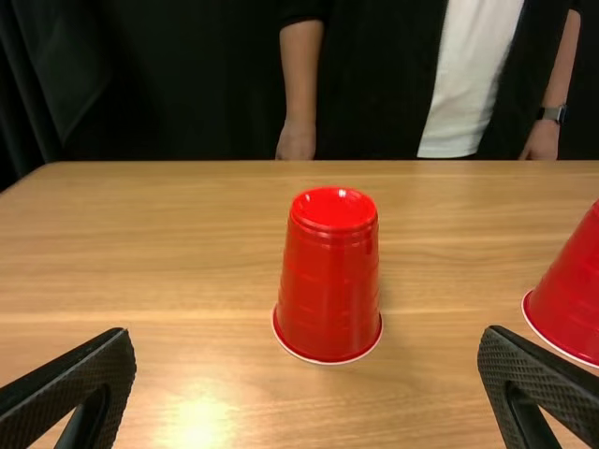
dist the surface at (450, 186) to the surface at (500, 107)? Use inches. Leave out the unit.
8.8

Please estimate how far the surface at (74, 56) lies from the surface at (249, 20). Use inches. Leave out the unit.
11.3

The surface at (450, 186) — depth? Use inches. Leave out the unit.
21.6

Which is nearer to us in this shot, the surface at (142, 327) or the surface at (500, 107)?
surface at (142, 327)

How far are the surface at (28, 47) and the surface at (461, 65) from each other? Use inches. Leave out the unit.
27.8

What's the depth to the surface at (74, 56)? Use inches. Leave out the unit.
22.8

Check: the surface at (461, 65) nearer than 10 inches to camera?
No.

